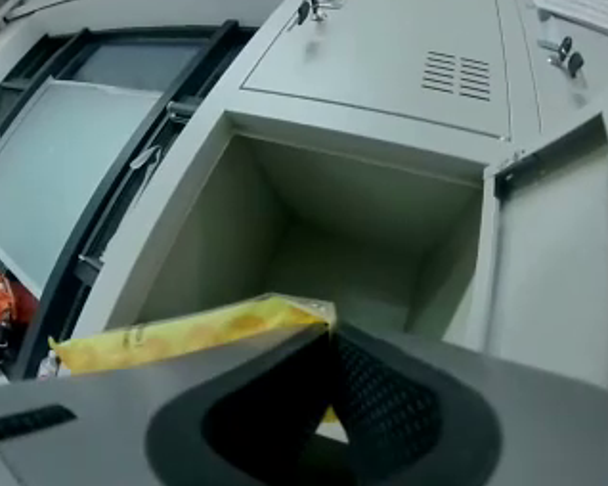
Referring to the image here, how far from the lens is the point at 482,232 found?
0.587 feet

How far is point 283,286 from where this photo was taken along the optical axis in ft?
2.002

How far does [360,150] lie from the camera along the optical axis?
23.0 centimetres

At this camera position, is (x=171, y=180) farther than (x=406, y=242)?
No

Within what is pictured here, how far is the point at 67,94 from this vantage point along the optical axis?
158.8 centimetres

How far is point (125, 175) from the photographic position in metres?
1.129

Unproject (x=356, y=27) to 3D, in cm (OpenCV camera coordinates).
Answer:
(5.6, -24.0, 26.3)

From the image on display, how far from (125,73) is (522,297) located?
2221 mm

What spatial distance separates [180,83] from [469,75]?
140.3 centimetres

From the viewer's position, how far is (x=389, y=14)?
0.265 metres

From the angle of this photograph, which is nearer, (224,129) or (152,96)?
(224,129)

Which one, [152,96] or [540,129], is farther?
[152,96]

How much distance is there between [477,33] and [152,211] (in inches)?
15.07

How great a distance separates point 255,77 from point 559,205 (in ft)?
0.921

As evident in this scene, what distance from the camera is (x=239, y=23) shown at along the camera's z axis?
1396 mm

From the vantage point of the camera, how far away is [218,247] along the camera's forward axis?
1.252 feet

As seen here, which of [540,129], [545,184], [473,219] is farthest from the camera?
[473,219]

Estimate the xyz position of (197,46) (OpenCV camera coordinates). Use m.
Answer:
(-0.694, -1.182, 1.490)

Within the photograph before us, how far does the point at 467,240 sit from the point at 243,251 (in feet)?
1.047

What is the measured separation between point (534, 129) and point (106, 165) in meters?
1.589

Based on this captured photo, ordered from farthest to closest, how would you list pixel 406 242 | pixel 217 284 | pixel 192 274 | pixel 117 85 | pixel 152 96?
pixel 117 85 → pixel 152 96 → pixel 406 242 → pixel 217 284 → pixel 192 274

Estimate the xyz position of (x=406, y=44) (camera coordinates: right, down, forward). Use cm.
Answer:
(10.6, -20.4, 24.4)

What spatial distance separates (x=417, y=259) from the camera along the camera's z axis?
0.567m
